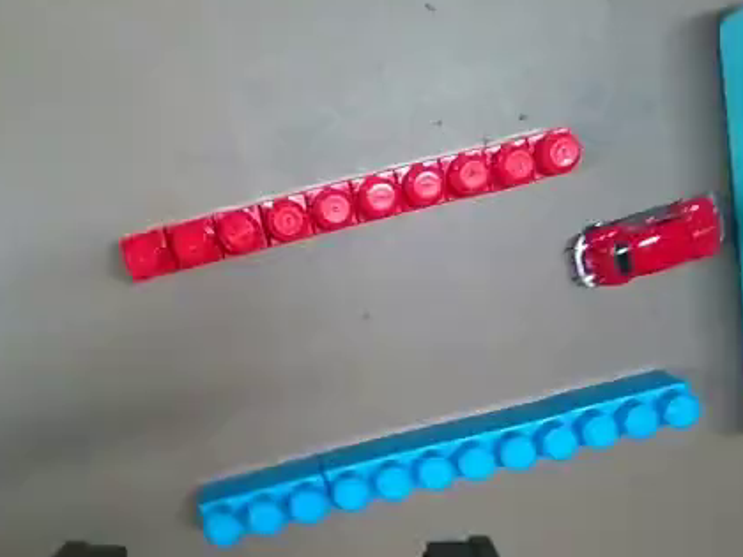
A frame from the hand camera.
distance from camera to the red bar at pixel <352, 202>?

Its depth is about 45.4 cm.

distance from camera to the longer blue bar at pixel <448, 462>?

Its depth is about 50.1 cm.

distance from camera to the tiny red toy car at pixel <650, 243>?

Its depth is about 49.2 cm.

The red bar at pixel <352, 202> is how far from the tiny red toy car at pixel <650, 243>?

The distance is about 22.1 cm.

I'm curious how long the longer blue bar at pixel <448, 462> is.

Somewhere around 38.3 cm.

